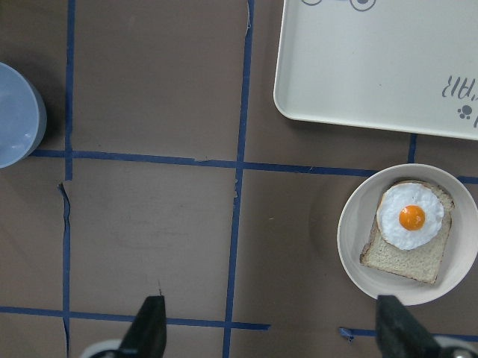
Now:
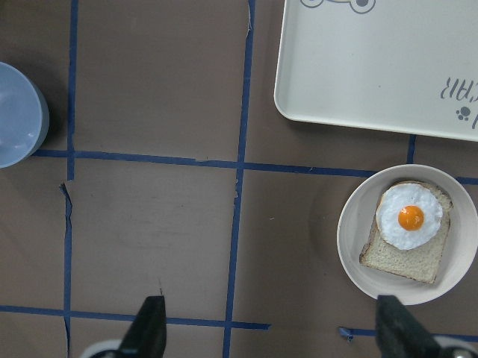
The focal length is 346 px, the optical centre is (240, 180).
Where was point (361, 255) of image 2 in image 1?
[361, 255]
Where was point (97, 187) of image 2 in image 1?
[95, 187]
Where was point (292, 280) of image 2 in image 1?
[292, 280]
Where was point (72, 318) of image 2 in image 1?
[71, 318]
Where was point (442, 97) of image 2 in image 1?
[444, 95]
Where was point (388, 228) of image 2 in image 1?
[389, 228]
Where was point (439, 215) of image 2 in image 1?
[440, 215]
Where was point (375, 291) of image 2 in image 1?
[375, 292]
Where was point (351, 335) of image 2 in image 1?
[351, 336]
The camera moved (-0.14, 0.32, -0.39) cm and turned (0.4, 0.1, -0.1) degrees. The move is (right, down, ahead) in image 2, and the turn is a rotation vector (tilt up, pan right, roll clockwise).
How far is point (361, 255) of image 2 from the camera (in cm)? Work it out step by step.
Same point in image 1: (361, 255)
Lens distortion: small
Without the rotation = (361, 255) rotated by (-0.4, -0.1, 0.1) degrees = (360, 258)
Parallax in y = 258 - 255 = 3 px, too small to triangulate
Depth by eye ≈ 49.4 cm
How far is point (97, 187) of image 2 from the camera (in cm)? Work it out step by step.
Same point in image 1: (95, 187)
Lens distortion: small
Without the rotation = (95, 187) rotated by (-0.4, -0.1, 0.1) degrees = (94, 189)
Parallax in x = 94 - 97 = -3 px, too small to triangulate
Depth by eye ≈ 49.4 cm
